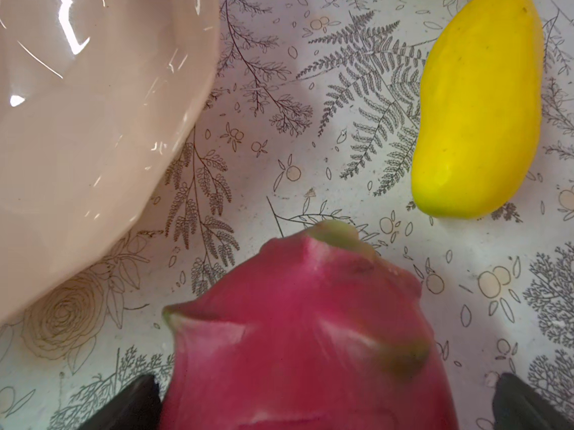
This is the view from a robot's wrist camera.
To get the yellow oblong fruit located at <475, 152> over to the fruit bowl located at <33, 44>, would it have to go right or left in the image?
left
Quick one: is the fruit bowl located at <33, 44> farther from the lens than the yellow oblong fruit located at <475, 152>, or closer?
farther
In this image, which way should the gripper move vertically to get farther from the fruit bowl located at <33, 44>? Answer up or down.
down
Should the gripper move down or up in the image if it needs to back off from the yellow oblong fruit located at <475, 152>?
down
